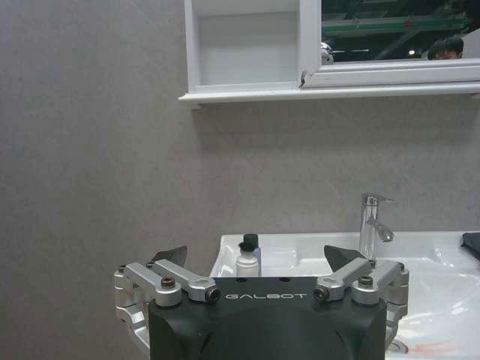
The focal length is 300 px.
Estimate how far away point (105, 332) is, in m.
0.937
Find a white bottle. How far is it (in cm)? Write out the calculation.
Pixel: (247, 262)
Opposite edges: (236, 259), (257, 259)
Apparent span = 257 - 236 = 21 px
True span: about 3.7 cm
Depth = focal length * true span / apparent span = 300 * 3.7 / 21 = 52.9 cm
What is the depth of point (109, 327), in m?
0.934
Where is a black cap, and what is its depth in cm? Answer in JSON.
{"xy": [250, 236], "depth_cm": 65.4}
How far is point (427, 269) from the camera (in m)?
0.753
